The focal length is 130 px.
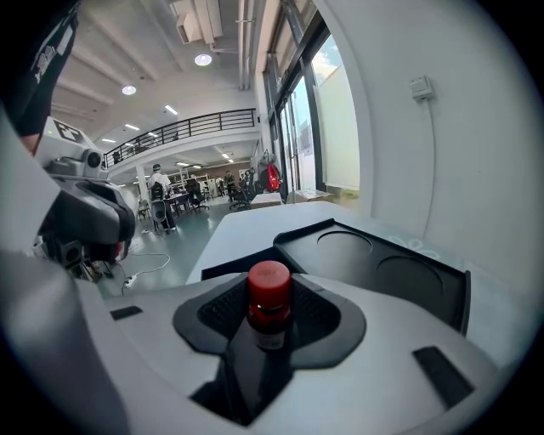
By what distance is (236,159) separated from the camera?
16.698 feet

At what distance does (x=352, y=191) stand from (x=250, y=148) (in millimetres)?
4825

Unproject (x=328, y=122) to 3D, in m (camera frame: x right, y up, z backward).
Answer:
(0.664, 1.042, -1.234)

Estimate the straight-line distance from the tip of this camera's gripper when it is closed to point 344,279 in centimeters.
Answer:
8.9

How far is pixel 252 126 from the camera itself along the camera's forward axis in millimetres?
4380

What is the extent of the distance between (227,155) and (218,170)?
714 millimetres

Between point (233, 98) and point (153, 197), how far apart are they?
451.7 cm

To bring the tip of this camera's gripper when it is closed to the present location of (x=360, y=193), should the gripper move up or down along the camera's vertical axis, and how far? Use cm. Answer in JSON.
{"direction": "up", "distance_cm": 16.0}

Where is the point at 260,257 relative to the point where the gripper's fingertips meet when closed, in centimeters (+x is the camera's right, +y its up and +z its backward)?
(-1.0, -1.9, -9.5)

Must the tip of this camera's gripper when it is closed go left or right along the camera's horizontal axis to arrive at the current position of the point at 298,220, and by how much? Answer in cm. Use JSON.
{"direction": "right", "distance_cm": 11.8}

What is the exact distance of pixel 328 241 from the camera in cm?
19.3

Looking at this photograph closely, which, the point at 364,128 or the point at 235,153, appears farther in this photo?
the point at 235,153

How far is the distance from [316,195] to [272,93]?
3669 millimetres

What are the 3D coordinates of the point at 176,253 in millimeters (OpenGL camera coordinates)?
(-1579, -685, -1802)

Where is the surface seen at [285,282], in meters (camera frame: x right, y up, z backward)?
(0.010, -0.050, -0.085)

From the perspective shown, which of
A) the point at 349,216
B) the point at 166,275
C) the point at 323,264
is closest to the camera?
the point at 323,264

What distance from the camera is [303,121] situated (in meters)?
1.737

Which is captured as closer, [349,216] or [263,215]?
[349,216]

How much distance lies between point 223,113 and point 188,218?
4.064 meters

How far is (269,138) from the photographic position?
146.73 inches

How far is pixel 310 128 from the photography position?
158.0 cm

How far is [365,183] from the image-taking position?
0.576 m

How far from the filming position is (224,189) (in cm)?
499.5

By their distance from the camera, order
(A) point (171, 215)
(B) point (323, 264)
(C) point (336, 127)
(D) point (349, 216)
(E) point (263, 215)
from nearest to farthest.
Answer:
(B) point (323, 264)
(D) point (349, 216)
(E) point (263, 215)
(C) point (336, 127)
(A) point (171, 215)

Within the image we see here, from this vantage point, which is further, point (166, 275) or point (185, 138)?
point (185, 138)

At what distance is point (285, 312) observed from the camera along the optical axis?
8.8cm

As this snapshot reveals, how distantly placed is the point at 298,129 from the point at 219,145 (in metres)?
4.029
